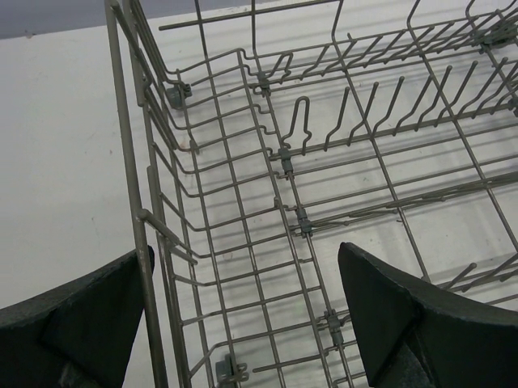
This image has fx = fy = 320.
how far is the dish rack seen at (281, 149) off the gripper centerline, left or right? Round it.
0.03m right.
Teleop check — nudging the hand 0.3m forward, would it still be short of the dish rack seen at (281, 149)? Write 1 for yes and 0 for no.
0
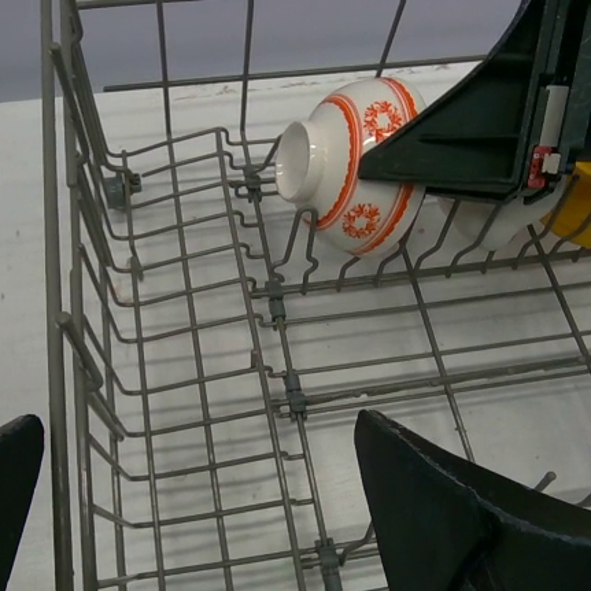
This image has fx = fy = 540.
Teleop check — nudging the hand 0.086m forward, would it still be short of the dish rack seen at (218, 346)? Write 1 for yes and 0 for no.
1
